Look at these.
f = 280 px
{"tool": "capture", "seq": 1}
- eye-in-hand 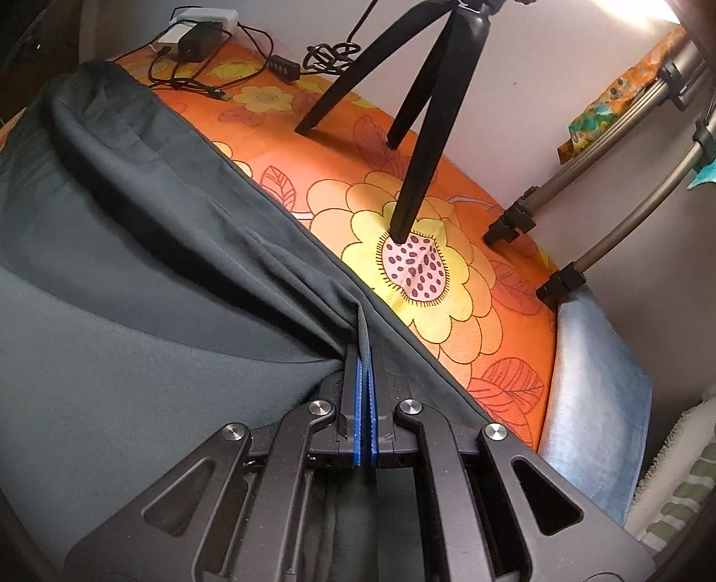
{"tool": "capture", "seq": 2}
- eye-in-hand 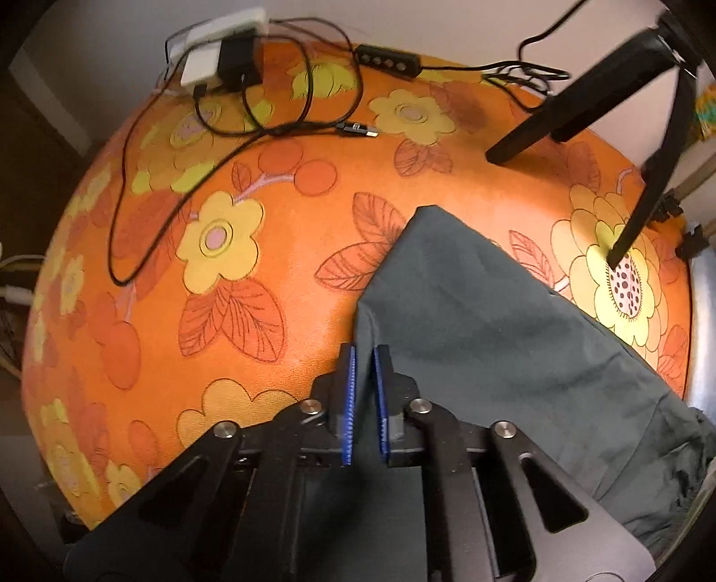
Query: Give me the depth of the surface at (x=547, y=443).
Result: 0.108 m
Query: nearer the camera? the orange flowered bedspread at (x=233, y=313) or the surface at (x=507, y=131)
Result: the orange flowered bedspread at (x=233, y=313)
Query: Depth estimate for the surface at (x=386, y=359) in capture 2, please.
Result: 0.104 m
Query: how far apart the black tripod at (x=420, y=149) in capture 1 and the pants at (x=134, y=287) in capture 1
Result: 0.170 m
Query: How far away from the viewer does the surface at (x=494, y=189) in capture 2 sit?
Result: 0.160 m
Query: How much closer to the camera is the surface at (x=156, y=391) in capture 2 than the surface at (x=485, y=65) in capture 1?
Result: 0.057 m
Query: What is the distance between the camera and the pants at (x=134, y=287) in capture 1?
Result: 0.103 m
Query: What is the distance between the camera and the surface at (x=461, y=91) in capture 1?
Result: 0.117 m
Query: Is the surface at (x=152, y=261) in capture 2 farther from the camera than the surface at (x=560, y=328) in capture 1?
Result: no
